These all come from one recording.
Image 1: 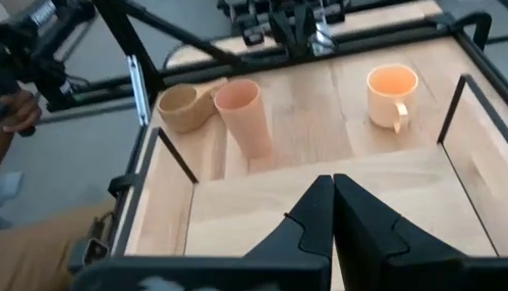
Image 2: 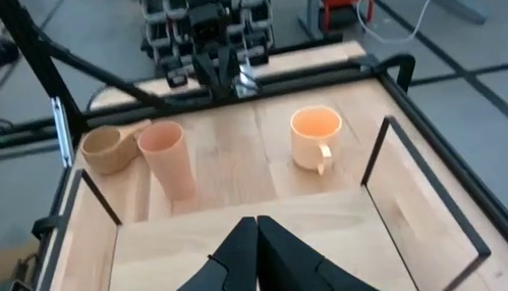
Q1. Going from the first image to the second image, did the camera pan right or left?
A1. Right

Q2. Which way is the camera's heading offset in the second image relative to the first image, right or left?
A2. Right

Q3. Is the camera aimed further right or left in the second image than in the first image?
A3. Right

